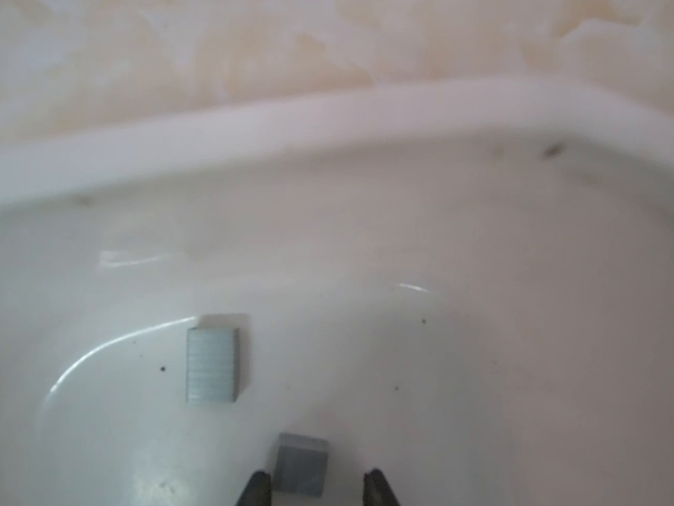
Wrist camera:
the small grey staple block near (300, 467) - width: 1.4 centimetres
